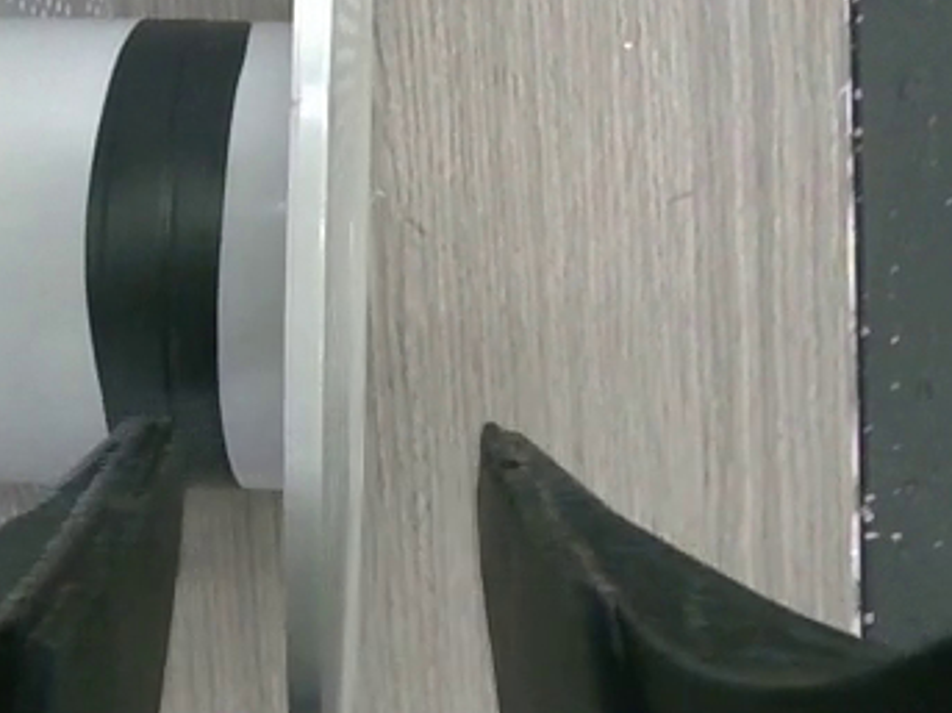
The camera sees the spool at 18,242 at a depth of 15.2 centimetres.
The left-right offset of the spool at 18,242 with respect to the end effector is 4.3 centimetres left.
